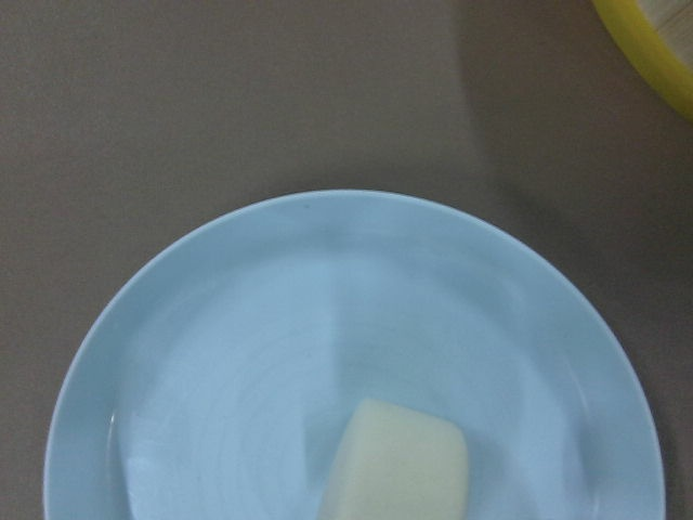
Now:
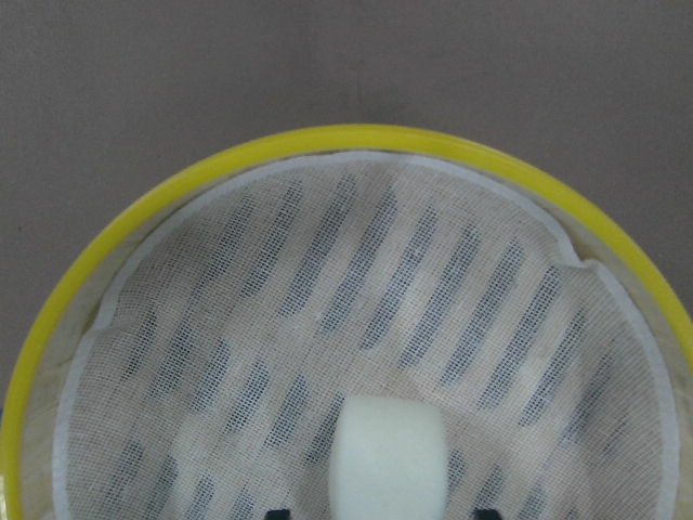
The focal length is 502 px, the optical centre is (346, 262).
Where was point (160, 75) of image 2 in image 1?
out of view
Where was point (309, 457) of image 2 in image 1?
out of view
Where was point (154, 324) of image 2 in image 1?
out of view
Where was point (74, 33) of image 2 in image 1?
out of view
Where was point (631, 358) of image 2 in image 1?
out of view
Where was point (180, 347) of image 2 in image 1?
out of view
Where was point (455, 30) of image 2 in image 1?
out of view
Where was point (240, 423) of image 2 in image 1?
out of view
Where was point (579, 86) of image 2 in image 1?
out of view
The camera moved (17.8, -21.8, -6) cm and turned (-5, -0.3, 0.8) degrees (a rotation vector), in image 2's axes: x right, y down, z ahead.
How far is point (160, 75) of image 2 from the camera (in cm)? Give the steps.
Match in image 1: out of view, so can't triangulate
Depth ≈ 20.2 cm
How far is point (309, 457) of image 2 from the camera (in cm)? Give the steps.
Match in image 1: out of view, so can't triangulate
Depth ≈ 18.7 cm
